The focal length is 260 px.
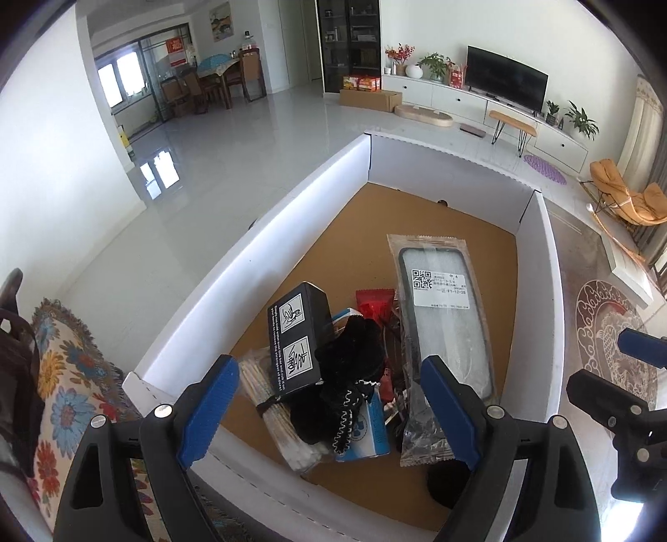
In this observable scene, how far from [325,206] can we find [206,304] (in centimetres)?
21.8

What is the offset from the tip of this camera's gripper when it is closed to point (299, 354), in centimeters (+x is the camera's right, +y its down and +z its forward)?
(-2.3, 2.1, 8.8)

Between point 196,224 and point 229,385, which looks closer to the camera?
point 229,385

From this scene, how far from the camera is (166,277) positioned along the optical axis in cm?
116.8

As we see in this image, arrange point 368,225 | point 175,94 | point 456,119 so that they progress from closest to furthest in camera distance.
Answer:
point 368,225
point 456,119
point 175,94

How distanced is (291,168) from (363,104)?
1.525 m

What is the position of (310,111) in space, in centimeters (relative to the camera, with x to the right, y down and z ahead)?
(-18.3, -205.7, 244.4)

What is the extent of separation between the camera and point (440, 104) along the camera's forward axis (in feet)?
6.688

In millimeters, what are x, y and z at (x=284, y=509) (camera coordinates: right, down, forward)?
(-26, 139, 117)

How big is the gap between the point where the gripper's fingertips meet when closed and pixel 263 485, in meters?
0.110

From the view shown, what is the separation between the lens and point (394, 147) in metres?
0.372

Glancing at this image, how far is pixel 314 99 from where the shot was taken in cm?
278.4

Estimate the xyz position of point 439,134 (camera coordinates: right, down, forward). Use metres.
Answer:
(1.027, -1.421, 1.872)

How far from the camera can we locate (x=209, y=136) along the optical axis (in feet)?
7.854

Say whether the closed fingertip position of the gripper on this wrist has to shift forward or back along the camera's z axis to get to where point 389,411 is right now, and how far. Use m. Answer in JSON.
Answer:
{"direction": "forward", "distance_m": 0.082}

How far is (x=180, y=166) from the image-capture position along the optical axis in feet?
6.592

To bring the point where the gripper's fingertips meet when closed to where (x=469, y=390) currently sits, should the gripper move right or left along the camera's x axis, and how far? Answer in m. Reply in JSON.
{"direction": "right", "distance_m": 0.051}

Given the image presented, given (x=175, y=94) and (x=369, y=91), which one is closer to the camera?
(x=369, y=91)

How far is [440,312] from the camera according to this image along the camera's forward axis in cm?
20.4

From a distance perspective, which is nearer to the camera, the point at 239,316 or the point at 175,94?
the point at 239,316

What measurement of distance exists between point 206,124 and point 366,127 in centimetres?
234.0

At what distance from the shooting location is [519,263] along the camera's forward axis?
310 mm

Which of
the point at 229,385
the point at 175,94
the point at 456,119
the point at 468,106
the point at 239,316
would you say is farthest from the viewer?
the point at 175,94

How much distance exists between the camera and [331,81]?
8.300 ft

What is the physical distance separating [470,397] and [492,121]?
9.752 ft

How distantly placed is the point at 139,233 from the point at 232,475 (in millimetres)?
1899

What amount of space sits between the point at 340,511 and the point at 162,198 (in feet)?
7.339
